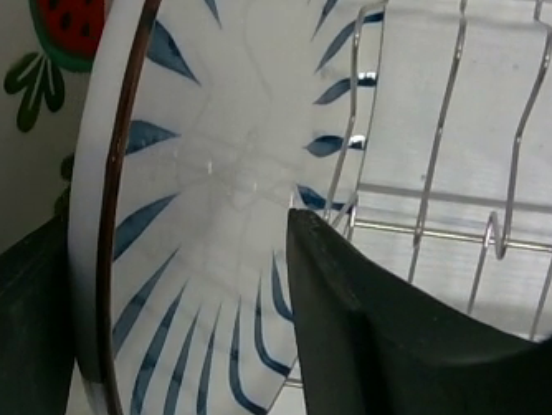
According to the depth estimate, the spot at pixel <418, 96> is 297 millimeters from the camera.
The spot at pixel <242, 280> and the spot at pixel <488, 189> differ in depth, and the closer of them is the spot at pixel <242, 280>.
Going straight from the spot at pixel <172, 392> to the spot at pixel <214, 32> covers 91 millimeters.
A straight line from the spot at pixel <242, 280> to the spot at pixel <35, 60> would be 95 millimeters long.
